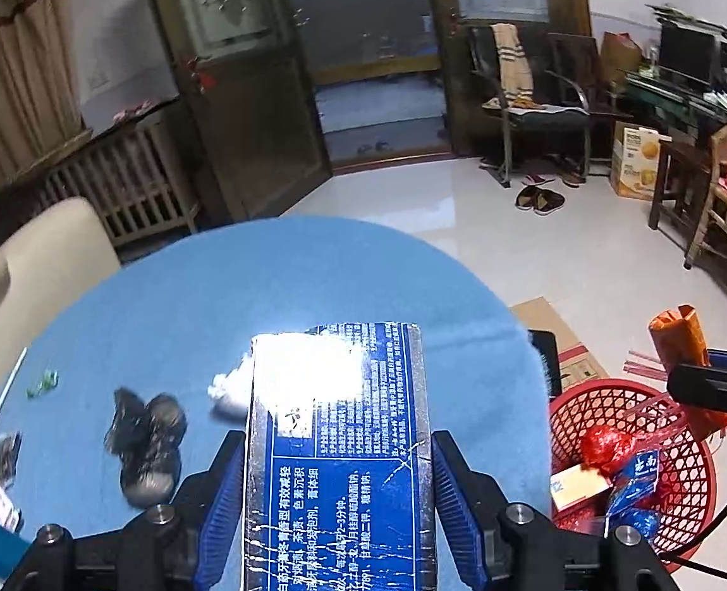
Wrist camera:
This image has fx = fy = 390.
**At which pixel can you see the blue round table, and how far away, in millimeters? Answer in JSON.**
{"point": [184, 311], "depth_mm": 548}

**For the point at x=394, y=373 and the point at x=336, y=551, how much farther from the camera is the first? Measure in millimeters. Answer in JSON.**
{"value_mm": 32}

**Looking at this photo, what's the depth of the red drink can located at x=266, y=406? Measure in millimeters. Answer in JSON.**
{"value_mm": null}

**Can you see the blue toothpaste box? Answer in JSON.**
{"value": true}

